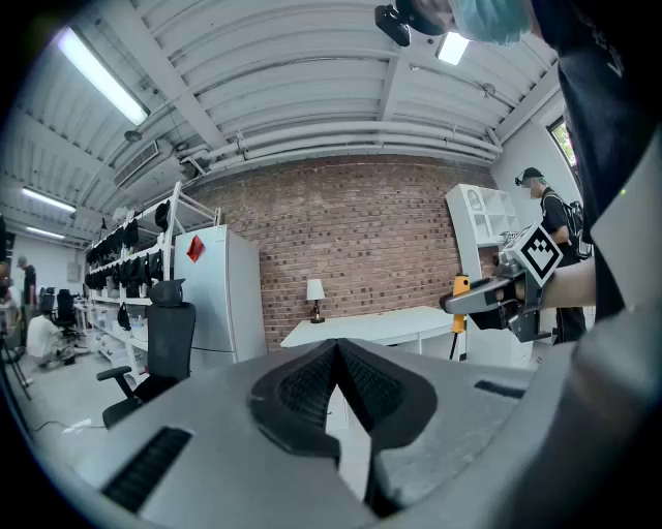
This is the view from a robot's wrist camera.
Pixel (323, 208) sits 158 centimeters from the camera.
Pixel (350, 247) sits 153 centimeters from the camera.
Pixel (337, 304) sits 148 centimeters from the camera.
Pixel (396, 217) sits 155 centimeters from the camera.
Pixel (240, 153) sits 139 centimeters from the camera.
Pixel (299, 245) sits 154 centimeters from the camera.
